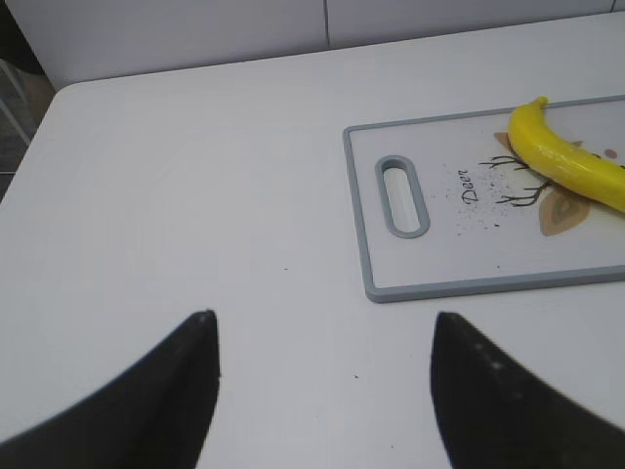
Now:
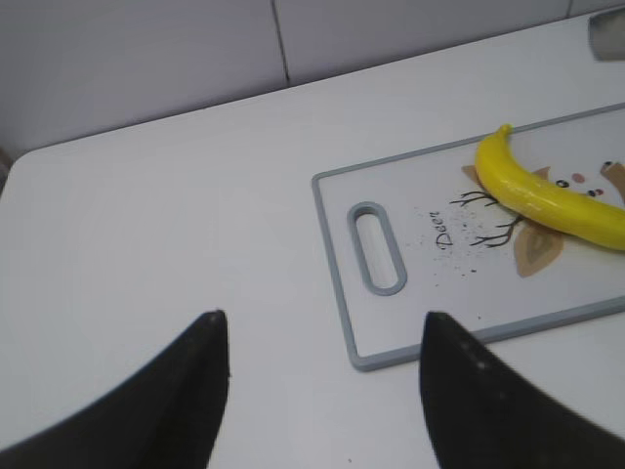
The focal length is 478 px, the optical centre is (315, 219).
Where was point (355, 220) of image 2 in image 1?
[383, 171]
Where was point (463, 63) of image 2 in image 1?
[504, 44]
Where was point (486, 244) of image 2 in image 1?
[512, 203]
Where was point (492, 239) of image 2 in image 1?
[518, 200]
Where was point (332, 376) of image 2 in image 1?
[346, 305]
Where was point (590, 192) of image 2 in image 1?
[622, 167]
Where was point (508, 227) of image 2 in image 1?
[535, 190]
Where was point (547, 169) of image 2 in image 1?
[579, 143]
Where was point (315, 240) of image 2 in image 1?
[342, 186]
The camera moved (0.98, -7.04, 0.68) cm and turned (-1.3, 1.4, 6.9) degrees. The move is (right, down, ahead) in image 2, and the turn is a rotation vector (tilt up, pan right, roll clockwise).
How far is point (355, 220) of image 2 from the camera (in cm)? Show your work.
In image 1: (383, 171)
Lens distortion: small
Corrected for the turn = (383, 171) rotated by (1.3, -1.4, -6.9) degrees = (364, 153)
Shift in y = 153 - 220 = -67 px
Pixels from centre = 153 - 219 = -66 px
Depth = (focal length · move down - pixels from centre · move ahead) / shift = (478 · (-7.04) - (-66) · 0.68) / (-67) = (-3365.12 - (-44.88)) / (-67) = -3320.24 / (-67) = 49.6 cm
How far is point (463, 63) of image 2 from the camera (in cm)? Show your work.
In image 1: (504, 44)
Lens distortion: small
Corrected for the turn = (504, 44) rotated by (1.3, -1.4, -6.9) degrees = (469, 12)
Shift in y = 12 - 63 = -51 px
Pixels from centre = 12 - 219 = -207 px
Depth = (focal length · move down - pixels from centre · move ahead) / shift = (478 · (-7.04) - (-207) · 0.68) / (-51) = (-3365.12 - (-140.76)) / (-51) = -3224.36 / (-51) = 63.2 cm
